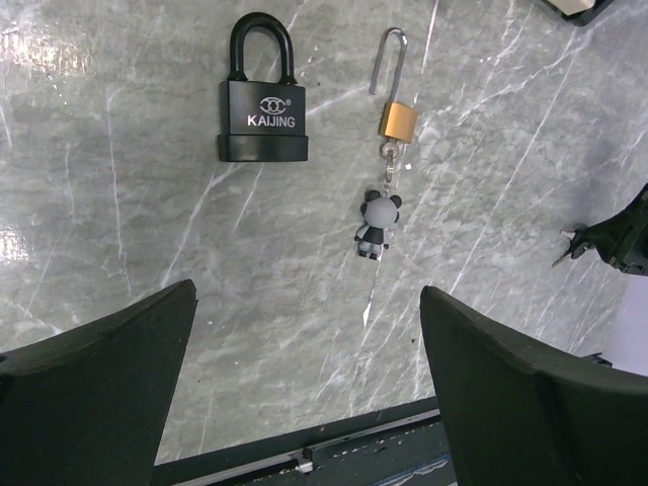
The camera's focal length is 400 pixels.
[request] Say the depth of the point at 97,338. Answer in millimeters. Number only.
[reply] 91
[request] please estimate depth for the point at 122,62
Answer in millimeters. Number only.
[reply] 217
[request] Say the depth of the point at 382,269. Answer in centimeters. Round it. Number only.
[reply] 37
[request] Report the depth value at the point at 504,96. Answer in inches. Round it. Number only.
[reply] 15
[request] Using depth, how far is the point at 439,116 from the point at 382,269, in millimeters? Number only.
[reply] 146
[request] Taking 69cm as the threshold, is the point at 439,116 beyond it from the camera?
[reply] no
